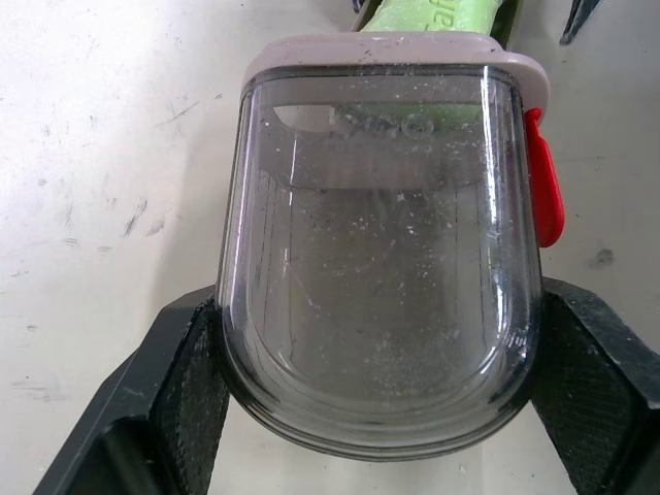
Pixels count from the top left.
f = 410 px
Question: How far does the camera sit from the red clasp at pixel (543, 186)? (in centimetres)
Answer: 9.2 cm

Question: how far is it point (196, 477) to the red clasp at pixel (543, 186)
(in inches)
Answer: 3.7 in

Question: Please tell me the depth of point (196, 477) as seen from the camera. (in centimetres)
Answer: 7.1 cm

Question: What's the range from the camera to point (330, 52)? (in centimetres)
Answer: 9.1 cm

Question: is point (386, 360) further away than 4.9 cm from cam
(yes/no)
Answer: Yes

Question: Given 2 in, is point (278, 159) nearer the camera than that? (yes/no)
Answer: No

